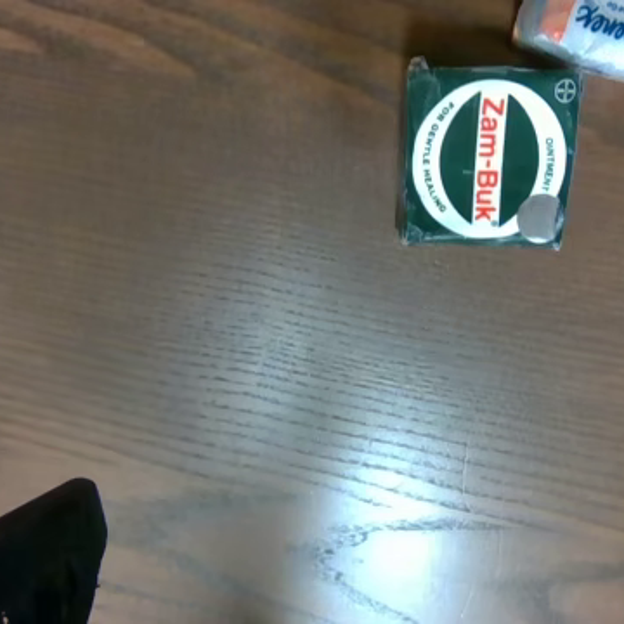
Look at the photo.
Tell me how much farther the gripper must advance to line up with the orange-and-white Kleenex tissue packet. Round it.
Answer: 14 cm
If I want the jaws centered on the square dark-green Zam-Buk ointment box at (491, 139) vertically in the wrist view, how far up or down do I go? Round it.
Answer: up 4 cm
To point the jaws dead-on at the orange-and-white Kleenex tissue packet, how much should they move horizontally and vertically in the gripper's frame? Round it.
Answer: right 8 cm, then up 7 cm
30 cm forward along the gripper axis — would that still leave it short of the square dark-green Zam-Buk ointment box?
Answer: no
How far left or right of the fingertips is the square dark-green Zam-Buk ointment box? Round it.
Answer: right 4 cm
